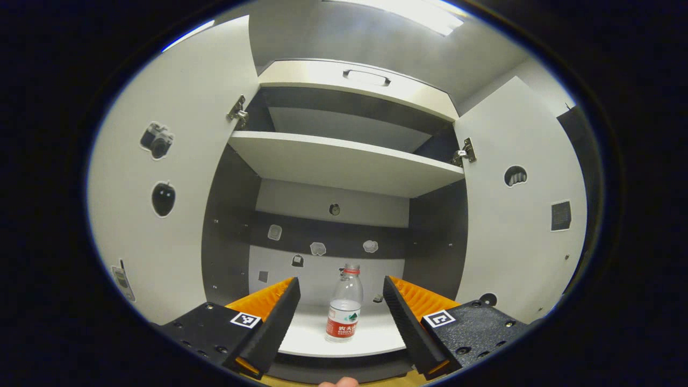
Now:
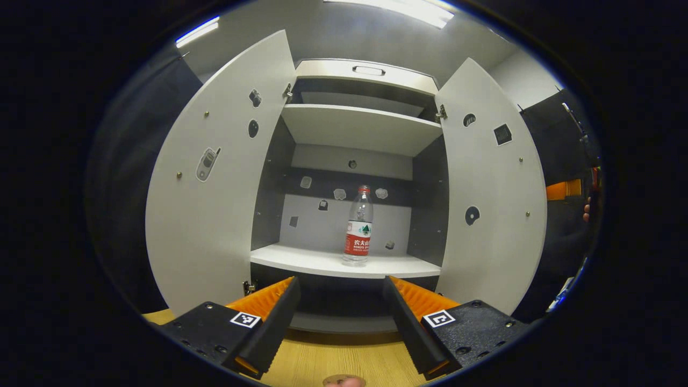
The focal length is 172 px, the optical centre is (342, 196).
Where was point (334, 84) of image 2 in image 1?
[314, 98]
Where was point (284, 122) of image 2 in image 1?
[237, 155]
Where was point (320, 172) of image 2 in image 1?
[292, 219]
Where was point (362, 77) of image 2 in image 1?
[356, 86]
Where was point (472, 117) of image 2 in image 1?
[520, 173]
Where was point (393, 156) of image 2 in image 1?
[387, 196]
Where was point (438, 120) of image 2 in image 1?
[460, 161]
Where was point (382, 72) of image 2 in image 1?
[386, 81]
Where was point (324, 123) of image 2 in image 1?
[295, 160]
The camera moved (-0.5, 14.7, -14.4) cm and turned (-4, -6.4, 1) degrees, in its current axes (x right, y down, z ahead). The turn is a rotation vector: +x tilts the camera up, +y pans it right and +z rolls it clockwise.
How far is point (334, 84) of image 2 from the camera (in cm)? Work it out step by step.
Same point in image 1: (314, 98)
Lens distortion: too large to triangulate
Estimated depth: about 46.7 cm
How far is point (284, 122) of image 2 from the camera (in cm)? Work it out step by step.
Same point in image 1: (237, 155)
Lens distortion: too large to triangulate
Estimated depth: about 47.8 cm
